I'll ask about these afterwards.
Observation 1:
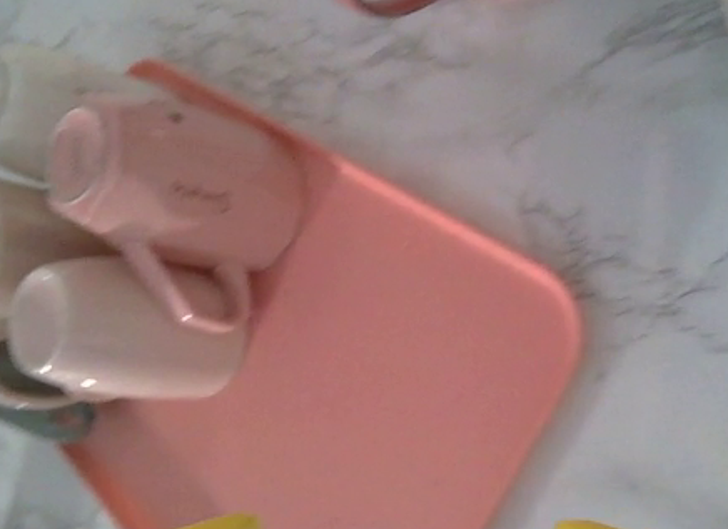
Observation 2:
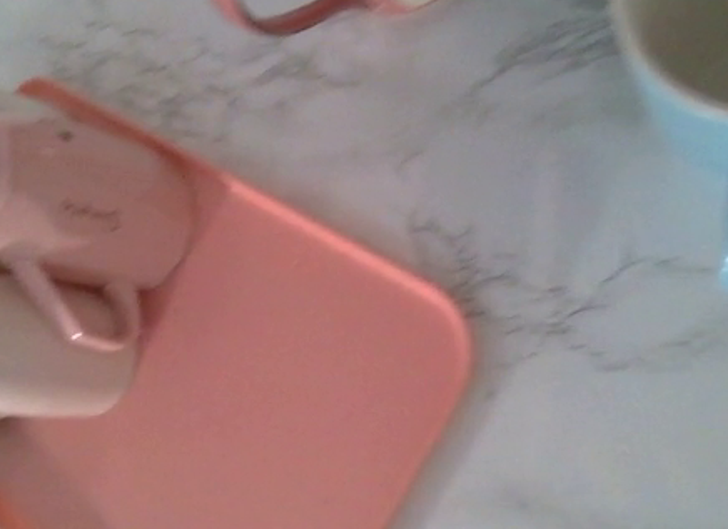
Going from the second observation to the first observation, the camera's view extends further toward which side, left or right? left
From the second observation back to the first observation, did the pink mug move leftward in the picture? no
